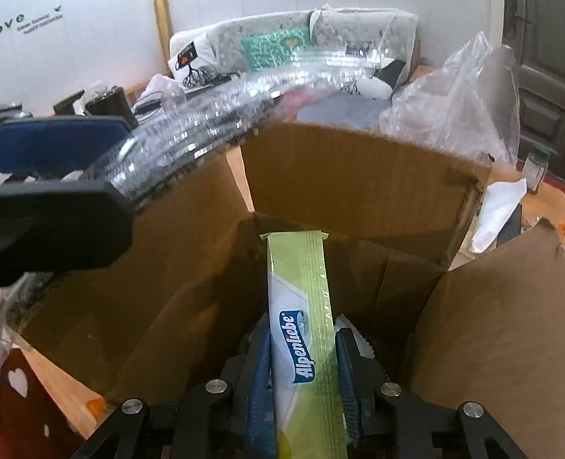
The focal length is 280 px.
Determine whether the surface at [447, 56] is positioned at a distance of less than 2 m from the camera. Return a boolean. true
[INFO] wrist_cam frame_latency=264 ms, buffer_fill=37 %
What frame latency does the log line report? The log line reports a frame latency of 264 ms.
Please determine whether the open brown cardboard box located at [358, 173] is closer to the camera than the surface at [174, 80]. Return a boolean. true
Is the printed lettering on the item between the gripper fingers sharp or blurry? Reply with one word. Sharp
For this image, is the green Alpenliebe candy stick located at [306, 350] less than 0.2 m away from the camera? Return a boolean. true
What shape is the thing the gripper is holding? It is long, narrow and roughly rectangular.
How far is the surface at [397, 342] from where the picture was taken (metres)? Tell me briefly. In camera coordinates, the surface at [397, 342] has a depth of 0.204 m.
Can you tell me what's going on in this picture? A black gripper is holding a green Alpenliebe packet over an open cardboard box, with plastic bags and other clutter in the background.
